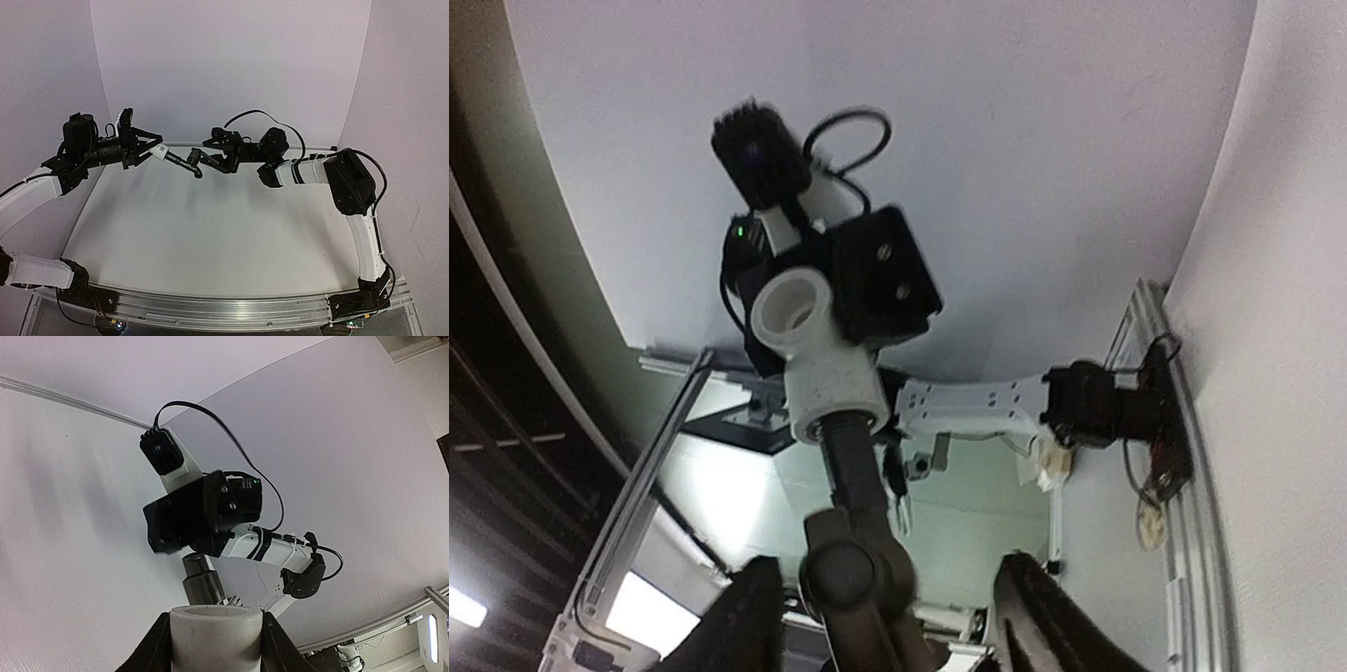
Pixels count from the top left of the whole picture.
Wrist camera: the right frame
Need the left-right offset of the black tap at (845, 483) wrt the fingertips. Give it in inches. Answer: Left: 0.6in.
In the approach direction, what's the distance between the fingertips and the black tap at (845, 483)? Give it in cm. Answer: 5.3cm.
